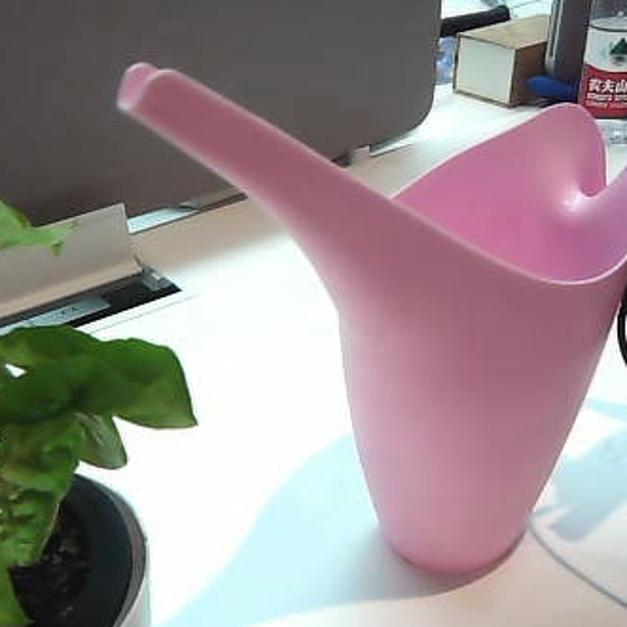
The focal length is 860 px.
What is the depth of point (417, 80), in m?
0.969
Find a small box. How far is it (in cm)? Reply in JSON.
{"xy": [501, 53], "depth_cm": 108.1}
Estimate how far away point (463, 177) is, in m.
0.446
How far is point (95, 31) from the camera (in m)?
0.740
